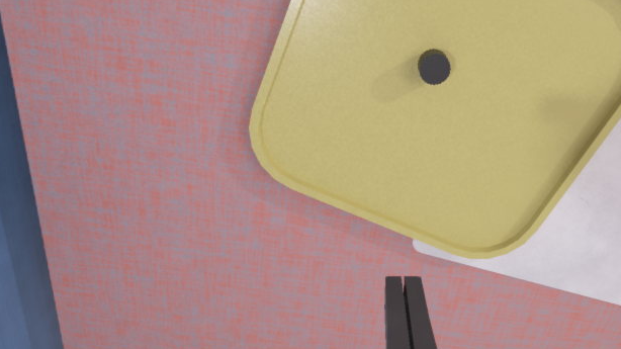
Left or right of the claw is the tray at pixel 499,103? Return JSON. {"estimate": "right"}
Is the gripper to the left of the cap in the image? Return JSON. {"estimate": true}
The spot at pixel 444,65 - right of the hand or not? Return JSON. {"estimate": true}
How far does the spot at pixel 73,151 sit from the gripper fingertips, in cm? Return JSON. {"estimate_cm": 31.8}
